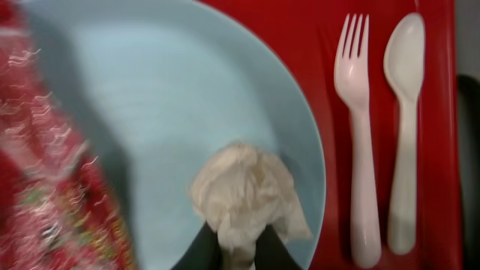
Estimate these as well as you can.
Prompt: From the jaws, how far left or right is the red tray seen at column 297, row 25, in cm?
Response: right 3.4 cm

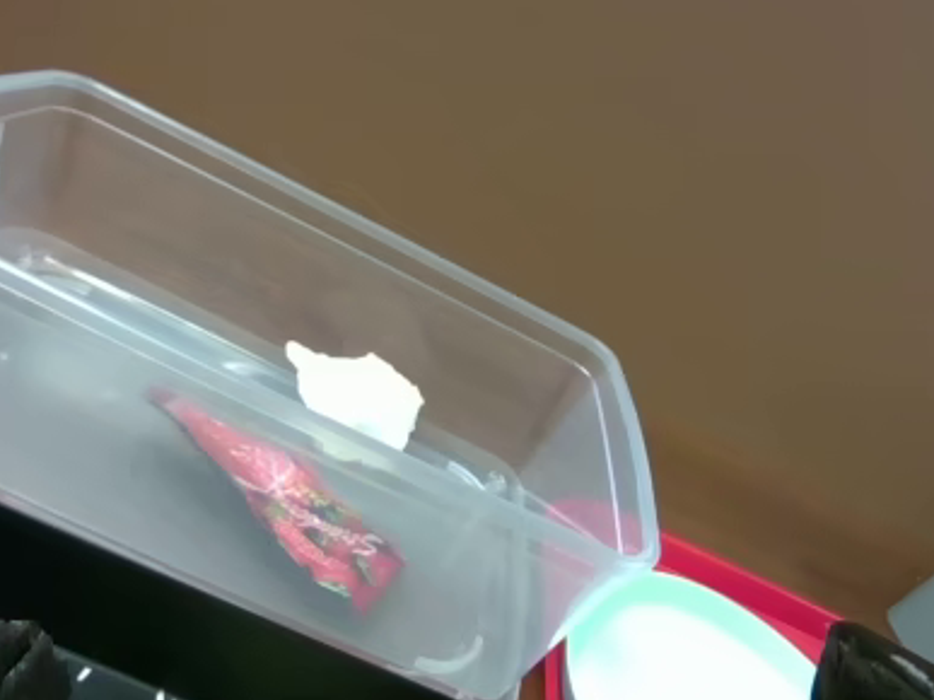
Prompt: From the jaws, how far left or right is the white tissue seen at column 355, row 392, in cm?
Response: left 4.1 cm

